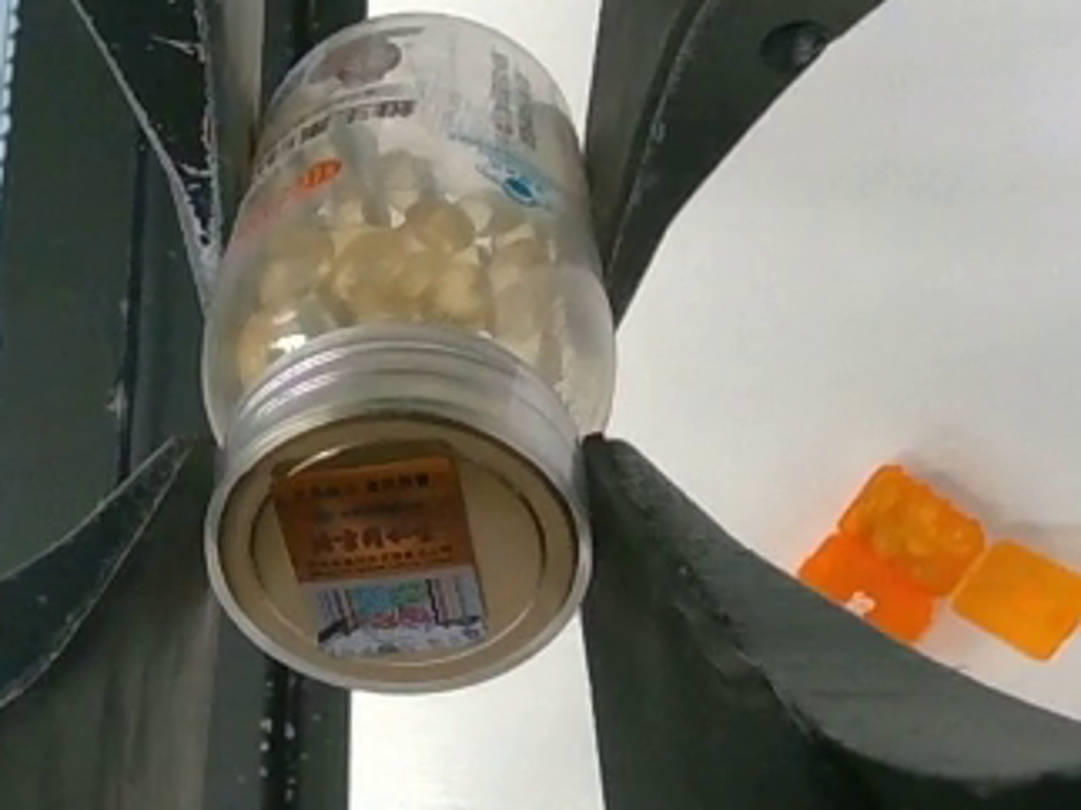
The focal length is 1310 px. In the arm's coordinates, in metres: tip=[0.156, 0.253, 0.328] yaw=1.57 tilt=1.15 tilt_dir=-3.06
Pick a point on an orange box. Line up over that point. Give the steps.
Orange box: at (1019, 594)
Where the gripper would land: (403, 467)
Offset right in the picture ≈ 0.136 m
Offset up in the picture ≈ -0.004 m
Picture right, in the arm's axes = (cos(yaw), sin(yaw)) = (cos(1.57), sin(1.57)) = (0.001, 1.000)
Picture up, in the arm's axes = (-sin(yaw), cos(yaw)) = (-1.000, 0.001)
Move = offset right × picture right + offset up × picture up = 0.136 × (0.001, 1.000) + (-0.004) × (-1.000, 0.001) = (0.004, 0.136) m
New position = tip + move = (0.156, 0.253) + (0.004, 0.136) = (0.160, 0.389) m
Length of the move = √(0.004² + 0.136²) = 0.136 m
Already lined up (within 0.02 m)? 0.136 ≥ 0.02, so no
